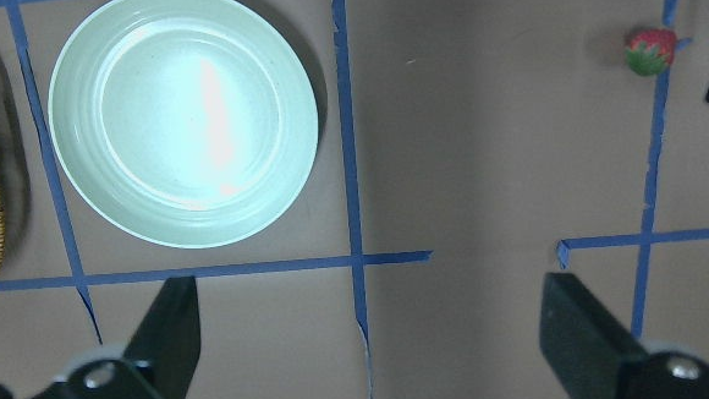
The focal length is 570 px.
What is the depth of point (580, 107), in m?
0.437
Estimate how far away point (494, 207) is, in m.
0.465
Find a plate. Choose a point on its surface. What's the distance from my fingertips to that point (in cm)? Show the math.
Where the fingertips would meet: at (368, 288), depth ~ 15.9 cm
Plate: at (183, 114), depth ~ 43.6 cm
Ahead = object depth - fingertip depth = 43.6 - 15.9 = 27.7 cm
Right of the fingertips ~ -12.1 cm
Down from the fingertips ~ -6.5 cm
Total distance = sqrt(ahead**2 + right**2 + down**2) = sqrt(27.7**2 + (-12.1)**2 + (-6.5)**2) = 30.9 cm
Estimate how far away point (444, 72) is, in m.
0.429
